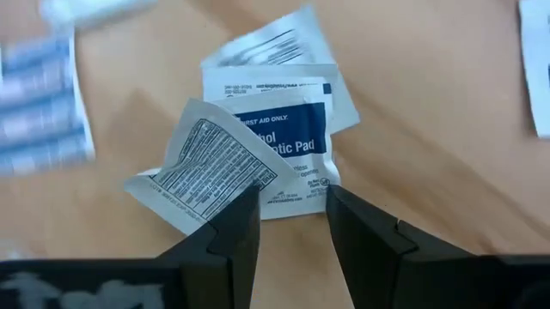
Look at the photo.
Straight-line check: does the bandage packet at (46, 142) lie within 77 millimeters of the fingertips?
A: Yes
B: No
B: No

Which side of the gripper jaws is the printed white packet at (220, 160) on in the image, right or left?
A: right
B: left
B: left

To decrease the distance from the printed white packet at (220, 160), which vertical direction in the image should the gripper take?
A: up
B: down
A: up

